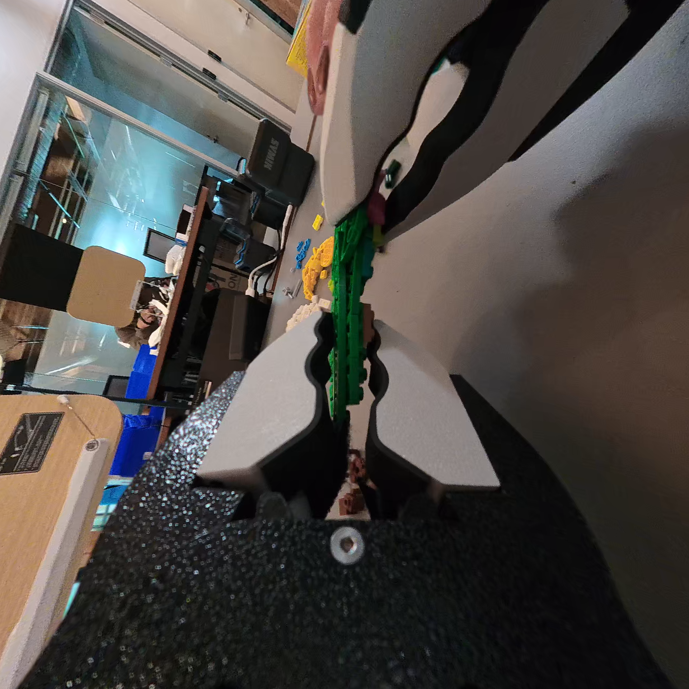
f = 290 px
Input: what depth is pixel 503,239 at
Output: 0.14 metres.
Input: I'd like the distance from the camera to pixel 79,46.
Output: Depth: 3.14 metres.
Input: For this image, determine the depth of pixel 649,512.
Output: 0.08 metres.
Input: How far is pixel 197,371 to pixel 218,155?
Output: 4.17 metres or so.
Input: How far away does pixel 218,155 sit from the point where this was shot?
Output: 4.47 metres, roughly.
